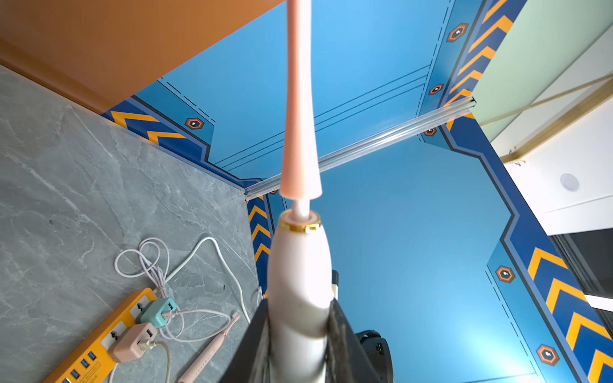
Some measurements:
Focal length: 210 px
Input: What is the depth value of the orange power strip at <92, 349>?
Output: 11.8 inches
Input: How far is it from the orange power strip at <92, 349> over to the pink toothbrush at <208, 352>?
Output: 9.8 inches
Input: Would the pink toothbrush at <208, 352> be more than 9 inches from the camera in this shot?
Output: yes
Input: Is the camera more than 47 inches away from point <253, 78>?
Output: no
Input: Depth-wise, point <145, 41> or point <212, 338>: which comes first?
Output: point <145, 41>
Input: Can you see whether point <207, 207> or point <74, 142> is farther from the camera?
Output: point <207, 207>
Input: What's the range from the camera to point <193, 223>?
Output: 23.3 inches
